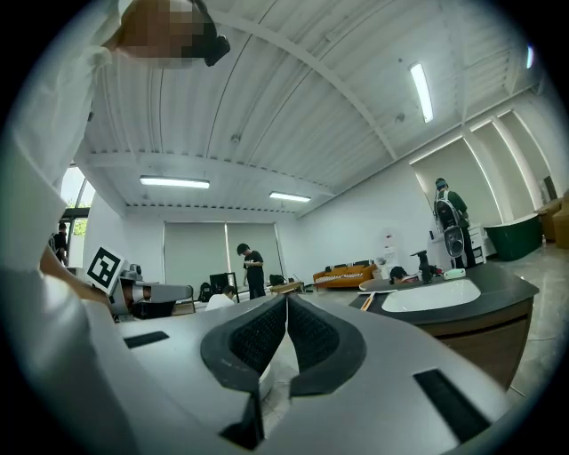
Pixel (185, 251) and the squeegee @ (367, 302) sit about 4.01 m from each other.
The distance from the camera to pixel (375, 161) is 2.73 m.
The photo places pixel (329, 231) at a depth of 4.24 m.
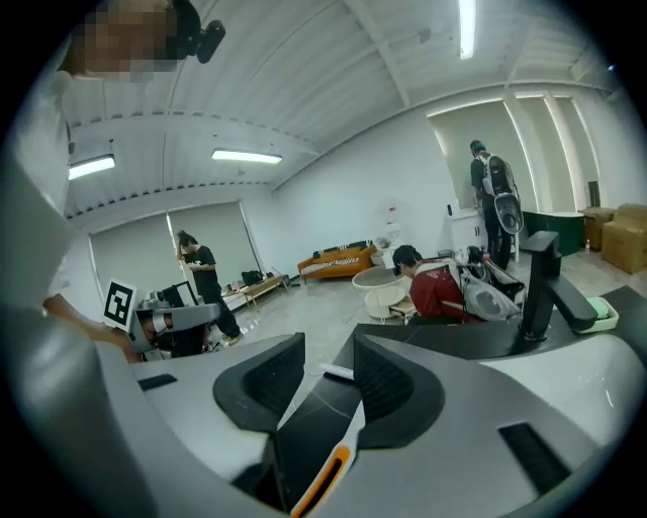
Pixel (303, 296) and pixel (410, 226) sit about 2.37 m from each other.
The distance from the camera to pixel (449, 226) is 2.00 m.
The photo places pixel (302, 265) at a depth of 3.64 m.
